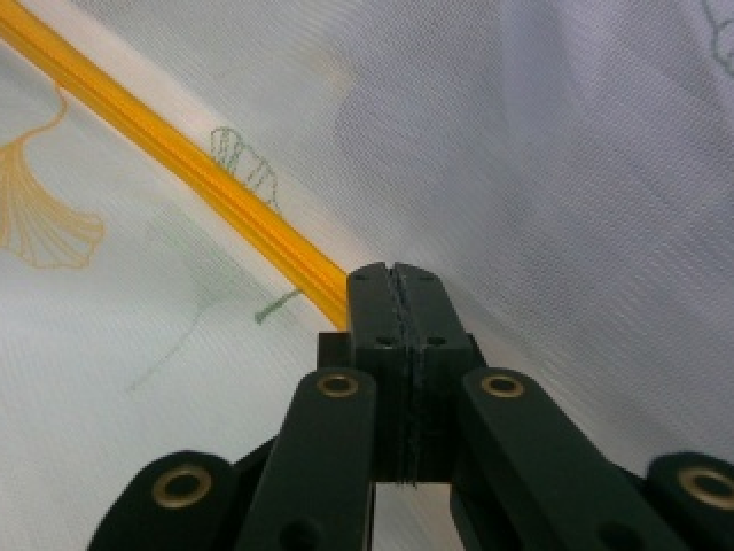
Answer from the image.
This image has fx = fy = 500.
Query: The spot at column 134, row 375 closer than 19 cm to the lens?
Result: yes
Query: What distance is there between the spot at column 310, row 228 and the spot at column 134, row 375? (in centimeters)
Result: 6.1 cm
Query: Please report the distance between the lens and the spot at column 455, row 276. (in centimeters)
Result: 12.4 cm
